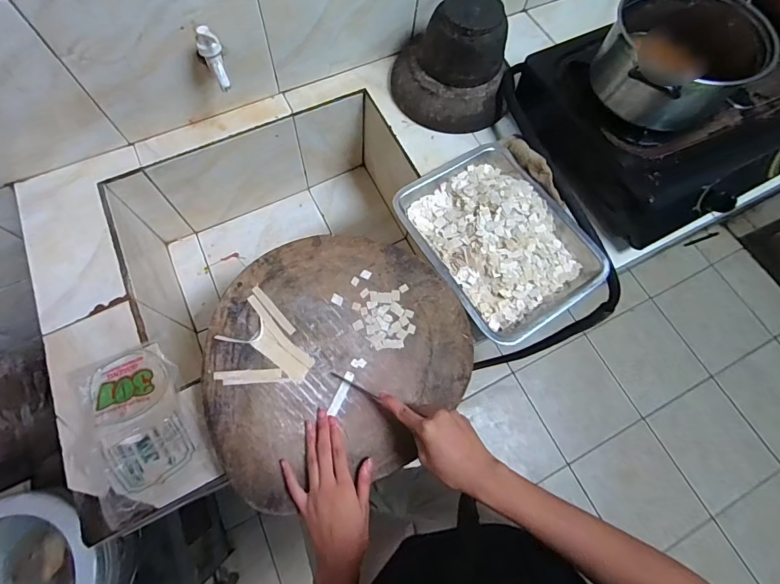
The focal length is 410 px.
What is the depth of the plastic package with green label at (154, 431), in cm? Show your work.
Opposite edges: (105, 359), (152, 519)
Real size: about 22.5 cm
Apparent size = sqrt((152 - 105)^2 + (519 - 359)^2) = 167 px
Depth = focal length * real size / apparent size = 410 * 22.5 / 167 = 55.2 cm
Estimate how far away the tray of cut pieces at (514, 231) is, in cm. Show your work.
Opposite edges: (447, 163), (560, 315)
Real size: about 31.1 cm
Apparent size = sqrt((560 - 447)^2 + (315 - 163)^2) = 189 px
Depth = focal length * real size / apparent size = 410 * 31.1 / 189 = 67.5 cm
